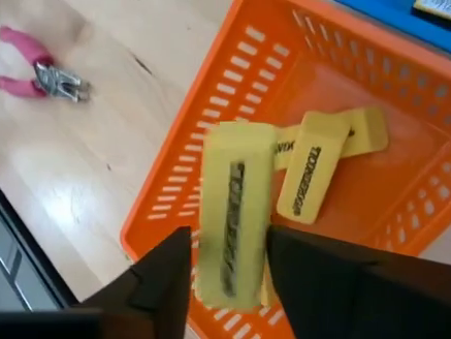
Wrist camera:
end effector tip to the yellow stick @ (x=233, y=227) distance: 8 mm
